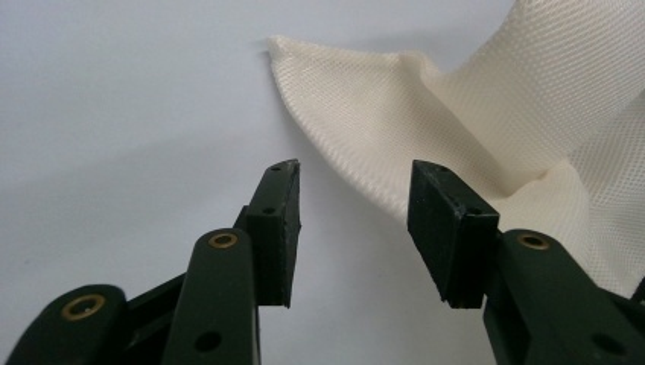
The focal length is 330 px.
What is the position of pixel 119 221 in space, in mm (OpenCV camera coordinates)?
(-108, 20, 174)

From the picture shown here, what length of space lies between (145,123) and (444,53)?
0.31 m

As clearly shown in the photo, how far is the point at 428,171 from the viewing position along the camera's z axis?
96mm

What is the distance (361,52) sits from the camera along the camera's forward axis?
28.7 centimetres

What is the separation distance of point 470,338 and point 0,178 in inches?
11.84

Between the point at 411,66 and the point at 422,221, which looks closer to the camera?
the point at 422,221

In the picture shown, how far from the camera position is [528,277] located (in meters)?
0.06

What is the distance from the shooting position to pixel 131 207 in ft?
0.59

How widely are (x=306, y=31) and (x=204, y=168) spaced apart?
0.16 meters

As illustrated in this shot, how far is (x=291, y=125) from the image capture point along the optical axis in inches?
9.55

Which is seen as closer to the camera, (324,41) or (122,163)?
(122,163)

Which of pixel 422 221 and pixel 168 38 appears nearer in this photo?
pixel 422 221

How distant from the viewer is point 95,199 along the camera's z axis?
0.17 m

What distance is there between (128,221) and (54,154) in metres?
0.05

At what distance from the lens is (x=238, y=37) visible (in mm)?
253

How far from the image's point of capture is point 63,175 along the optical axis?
0.17 m

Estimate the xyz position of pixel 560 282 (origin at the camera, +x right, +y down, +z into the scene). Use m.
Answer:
(0.044, 0.019, 0.061)

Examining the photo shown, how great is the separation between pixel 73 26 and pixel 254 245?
0.714 feet

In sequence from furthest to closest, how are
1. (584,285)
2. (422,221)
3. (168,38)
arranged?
(168,38)
(422,221)
(584,285)

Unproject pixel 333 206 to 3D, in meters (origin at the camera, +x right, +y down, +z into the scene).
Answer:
(0.008, 0.016, 0.232)

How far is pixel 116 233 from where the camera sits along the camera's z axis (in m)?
0.17

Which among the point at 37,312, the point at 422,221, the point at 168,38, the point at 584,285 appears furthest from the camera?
the point at 168,38
